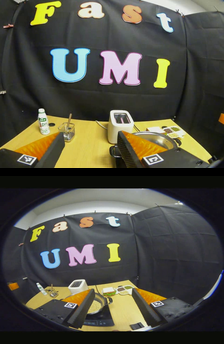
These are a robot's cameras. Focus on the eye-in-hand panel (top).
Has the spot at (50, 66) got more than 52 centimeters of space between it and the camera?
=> Yep.
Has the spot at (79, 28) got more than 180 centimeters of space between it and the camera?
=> Nope.
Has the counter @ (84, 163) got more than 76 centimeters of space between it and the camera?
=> Nope.
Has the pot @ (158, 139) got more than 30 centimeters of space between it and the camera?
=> Yep.
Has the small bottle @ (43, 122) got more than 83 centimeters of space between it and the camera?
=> Nope.
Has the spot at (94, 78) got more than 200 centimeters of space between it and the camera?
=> Nope.
